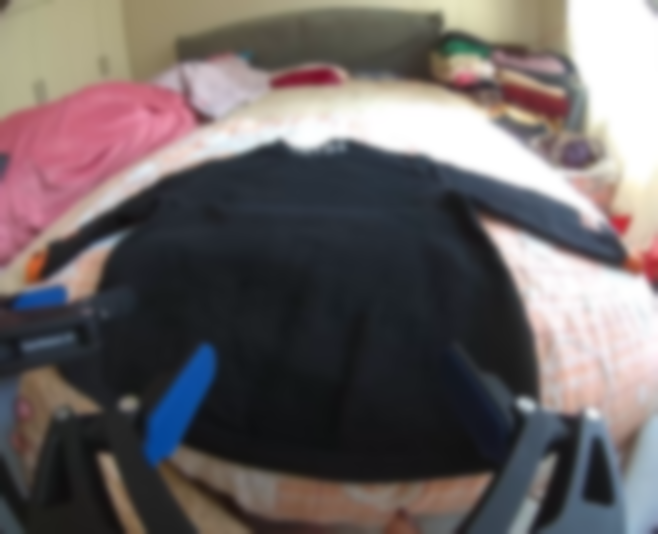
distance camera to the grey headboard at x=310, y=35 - 1.527 metres.
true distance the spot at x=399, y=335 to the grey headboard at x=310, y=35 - 2.232 metres.
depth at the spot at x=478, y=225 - 0.253 metres.
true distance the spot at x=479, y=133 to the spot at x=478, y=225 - 0.521 metres.
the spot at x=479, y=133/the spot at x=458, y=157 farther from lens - The spot at x=479, y=133.
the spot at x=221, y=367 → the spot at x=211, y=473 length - 0.089 metres.
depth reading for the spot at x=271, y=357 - 0.187 metres.
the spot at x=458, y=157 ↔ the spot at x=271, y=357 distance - 0.470 metres.
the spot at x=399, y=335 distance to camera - 0.192 metres.
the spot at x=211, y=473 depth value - 0.151 metres.
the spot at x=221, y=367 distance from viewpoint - 0.183 metres.
